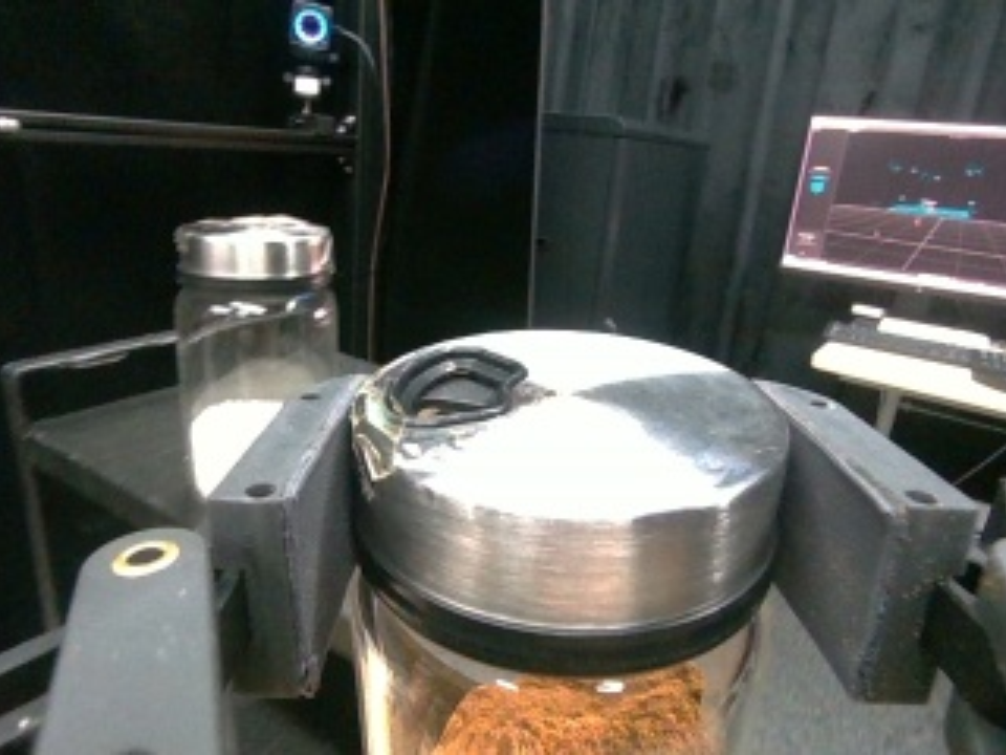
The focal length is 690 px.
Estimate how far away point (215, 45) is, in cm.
112.5
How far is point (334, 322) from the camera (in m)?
0.259
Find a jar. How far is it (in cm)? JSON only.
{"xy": [253, 316], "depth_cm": 23.2}
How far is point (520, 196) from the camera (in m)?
1.241
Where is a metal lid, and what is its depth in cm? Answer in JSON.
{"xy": [259, 246], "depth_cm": 22.8}
